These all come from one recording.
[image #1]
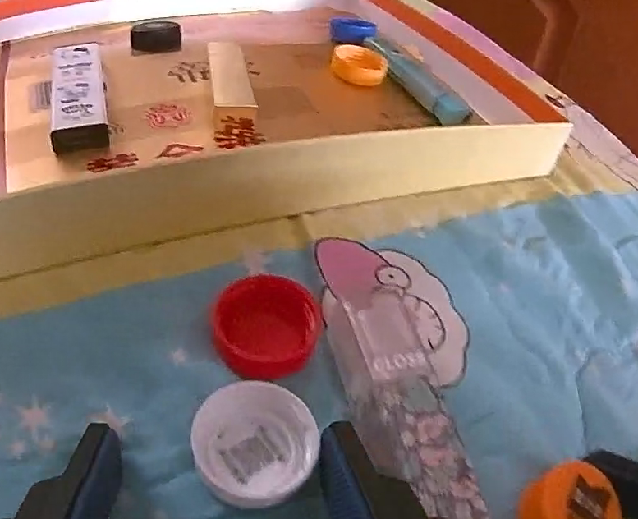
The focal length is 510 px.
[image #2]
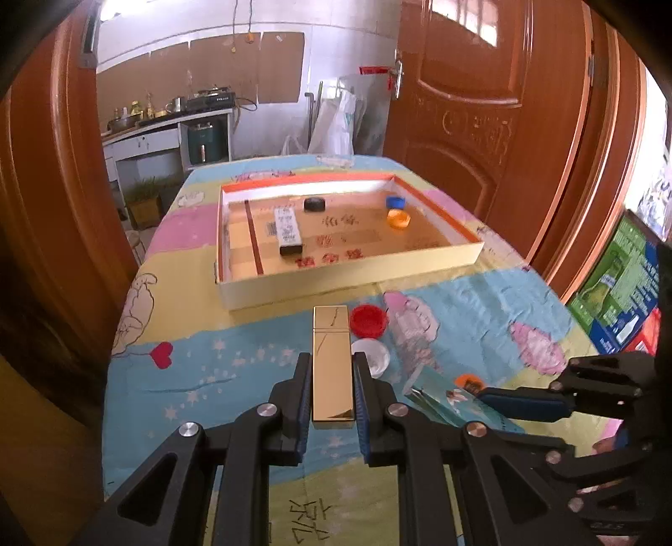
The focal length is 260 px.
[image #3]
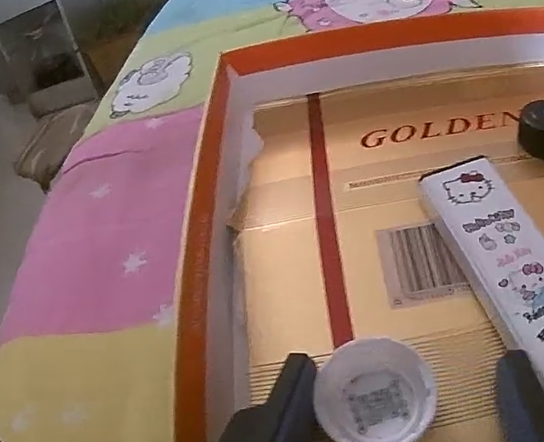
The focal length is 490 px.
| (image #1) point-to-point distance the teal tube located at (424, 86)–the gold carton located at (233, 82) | 107 millimeters |
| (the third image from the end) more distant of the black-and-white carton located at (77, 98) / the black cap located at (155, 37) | The black cap |
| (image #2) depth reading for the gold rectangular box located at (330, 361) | 111 millimeters |
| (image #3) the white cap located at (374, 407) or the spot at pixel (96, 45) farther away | The spot at pixel (96, 45) |
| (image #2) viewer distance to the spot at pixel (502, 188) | 556 millimeters |
